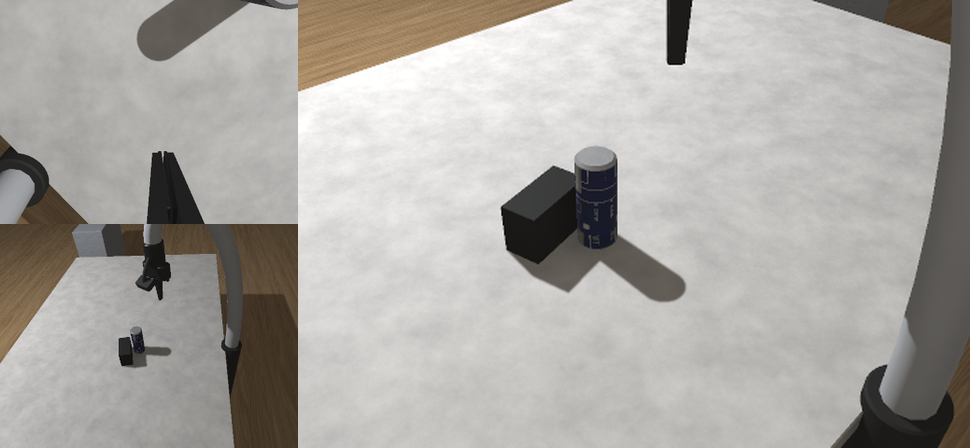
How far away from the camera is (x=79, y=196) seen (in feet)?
1.610

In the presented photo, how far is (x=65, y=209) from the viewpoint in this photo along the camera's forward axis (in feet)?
4.159

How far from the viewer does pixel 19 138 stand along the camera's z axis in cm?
45.3

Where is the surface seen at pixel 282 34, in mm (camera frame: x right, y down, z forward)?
(165, -96, 387)

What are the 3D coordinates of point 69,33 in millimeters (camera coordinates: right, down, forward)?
(-103, -100, 393)

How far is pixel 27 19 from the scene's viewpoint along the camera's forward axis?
0.387m

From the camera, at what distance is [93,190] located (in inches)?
19.11

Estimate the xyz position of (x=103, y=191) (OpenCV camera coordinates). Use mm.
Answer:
(-74, 128, 486)

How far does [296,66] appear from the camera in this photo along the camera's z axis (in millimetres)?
402

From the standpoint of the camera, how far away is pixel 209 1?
1.227 ft

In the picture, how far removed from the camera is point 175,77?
0.411m

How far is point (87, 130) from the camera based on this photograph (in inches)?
17.52
